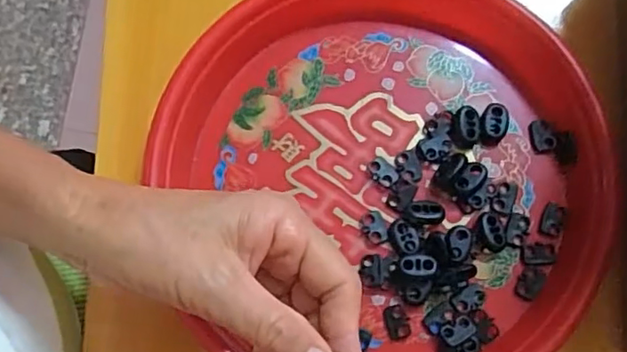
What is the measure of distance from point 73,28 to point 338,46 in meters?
0.717

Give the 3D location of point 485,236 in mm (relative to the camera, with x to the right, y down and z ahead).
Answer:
(93, 33, 308)

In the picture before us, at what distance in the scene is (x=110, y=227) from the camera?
0.229 metres

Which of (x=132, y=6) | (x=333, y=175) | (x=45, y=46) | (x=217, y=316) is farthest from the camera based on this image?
(x=45, y=46)

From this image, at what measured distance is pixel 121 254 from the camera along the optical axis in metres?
0.226

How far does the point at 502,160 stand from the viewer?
1.058ft

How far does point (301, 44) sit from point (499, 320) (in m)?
0.192

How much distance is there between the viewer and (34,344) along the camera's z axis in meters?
0.299

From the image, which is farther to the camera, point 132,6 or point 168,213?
point 132,6

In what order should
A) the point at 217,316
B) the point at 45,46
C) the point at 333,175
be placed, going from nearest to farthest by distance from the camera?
the point at 217,316
the point at 333,175
the point at 45,46

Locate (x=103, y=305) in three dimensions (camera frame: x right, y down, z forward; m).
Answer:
(-0.111, 0.069, 0.306)

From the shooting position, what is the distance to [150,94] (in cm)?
46.2

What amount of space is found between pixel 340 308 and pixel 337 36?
0.176 meters

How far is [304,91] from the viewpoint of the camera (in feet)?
1.110

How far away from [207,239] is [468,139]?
166mm

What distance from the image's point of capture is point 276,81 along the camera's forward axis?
1.122 ft

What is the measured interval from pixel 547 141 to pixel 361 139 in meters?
0.104

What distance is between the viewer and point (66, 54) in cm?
92.9

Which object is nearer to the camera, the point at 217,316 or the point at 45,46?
the point at 217,316

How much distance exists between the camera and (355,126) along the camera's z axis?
33.2 centimetres

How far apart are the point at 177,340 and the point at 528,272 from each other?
0.192 m

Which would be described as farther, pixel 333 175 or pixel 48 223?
pixel 333 175

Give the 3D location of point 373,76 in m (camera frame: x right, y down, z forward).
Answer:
(0.035, -0.056, 0.339)
